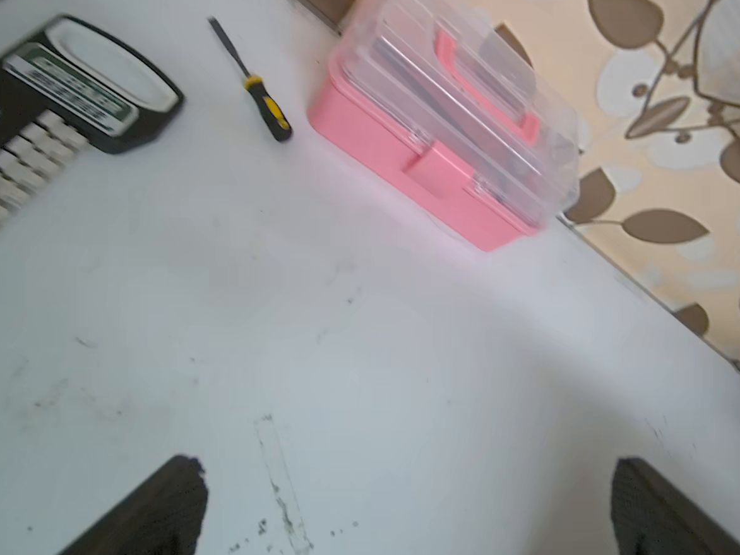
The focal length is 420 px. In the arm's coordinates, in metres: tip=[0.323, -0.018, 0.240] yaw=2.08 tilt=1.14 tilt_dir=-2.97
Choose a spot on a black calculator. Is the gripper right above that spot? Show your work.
Black calculator: pixel (67, 91)
Where the gripper would land: (185, 508)
Error right in the picture ≈ -0.137 m
Error up in the picture ≈ 0.225 m
Picture right, in the arm's axes = (cos(yaw), sin(yaw)) = (cos(2.08), sin(2.08)) = (-0.487, 0.873)
Picture up, in the arm's axes = (-sin(yaw), cos(yaw)) = (-0.873, -0.487)
Move = error right × picture right + error up × picture up = -0.137 × (-0.487, 0.873) + 0.225 × (-0.873, -0.487) = (-0.130, -0.229) m
Goal = tip + move = (0.323, -0.018) + (-0.130, -0.229) = (0.193, -0.247) m
Length of the move = √((-0.130)² + (-0.229)²) = 0.263 m
Lined up (within 0.02 m)? 0.263 ≥ 0.02, so no
